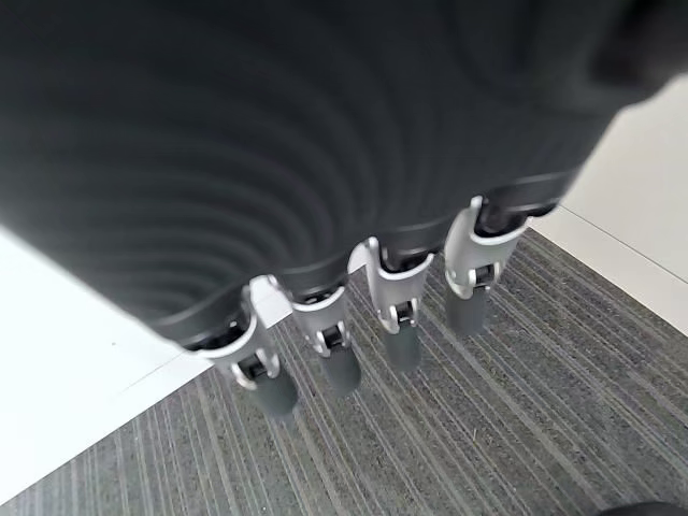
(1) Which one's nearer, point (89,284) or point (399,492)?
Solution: point (89,284)
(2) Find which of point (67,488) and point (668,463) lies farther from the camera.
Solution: point (67,488)
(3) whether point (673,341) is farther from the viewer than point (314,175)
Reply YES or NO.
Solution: YES
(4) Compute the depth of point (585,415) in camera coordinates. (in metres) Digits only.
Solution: 0.348
